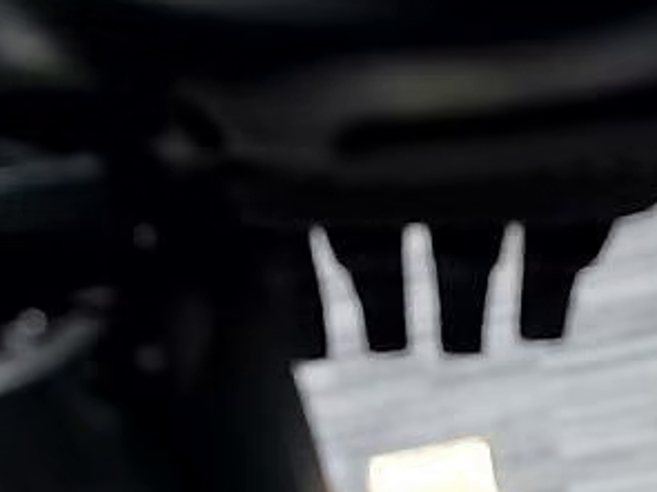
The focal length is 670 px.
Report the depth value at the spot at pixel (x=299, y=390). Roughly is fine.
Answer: 10 cm.
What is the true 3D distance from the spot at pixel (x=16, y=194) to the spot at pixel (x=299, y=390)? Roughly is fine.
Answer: 4 cm.
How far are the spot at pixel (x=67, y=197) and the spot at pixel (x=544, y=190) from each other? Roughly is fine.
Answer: 5 cm.
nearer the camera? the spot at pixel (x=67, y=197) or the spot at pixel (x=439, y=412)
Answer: The spot at pixel (x=67, y=197).
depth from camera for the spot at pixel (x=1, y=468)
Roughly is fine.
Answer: 8 cm.
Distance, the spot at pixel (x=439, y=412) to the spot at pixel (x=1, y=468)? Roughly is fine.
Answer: 61 cm.
